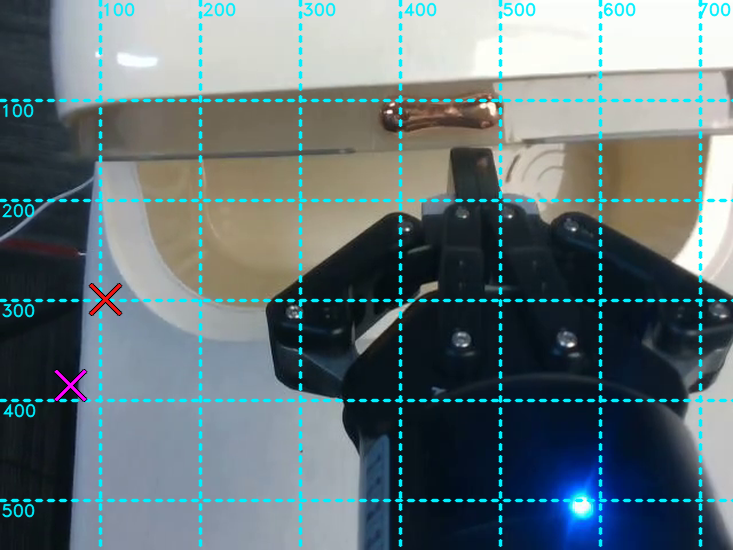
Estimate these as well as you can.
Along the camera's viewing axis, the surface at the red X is 0.542m out.
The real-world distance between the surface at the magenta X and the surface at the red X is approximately 0.878m.
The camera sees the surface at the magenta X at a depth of 1.324m.
